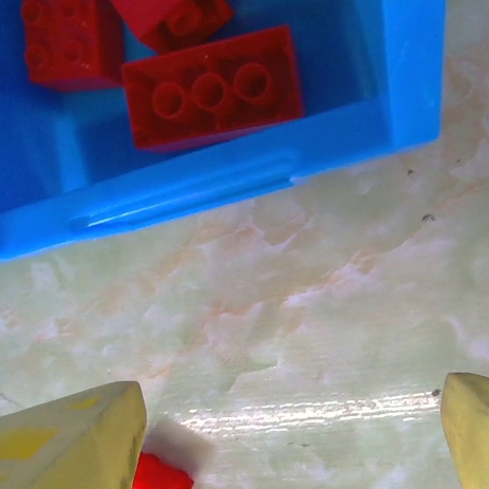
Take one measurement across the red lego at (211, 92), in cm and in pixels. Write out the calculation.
Actual span ≈ 6.4 cm
Endpoints: (128, 113), (297, 72)
Apparent span = √((297 - 128)² + (113 - 72)²) = 174 px
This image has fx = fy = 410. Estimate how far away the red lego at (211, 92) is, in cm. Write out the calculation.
Distance = focal length × actual span / apparent span = 410 × 6.4 / 174 = 15.1 cm
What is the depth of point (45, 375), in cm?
20.2
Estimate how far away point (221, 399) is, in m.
0.186
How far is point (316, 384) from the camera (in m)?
0.177
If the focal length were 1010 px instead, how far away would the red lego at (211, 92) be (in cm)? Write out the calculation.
Distance = focal length × actual span / apparent span = 1010 × 6.4 / 174 = 37.1 cm
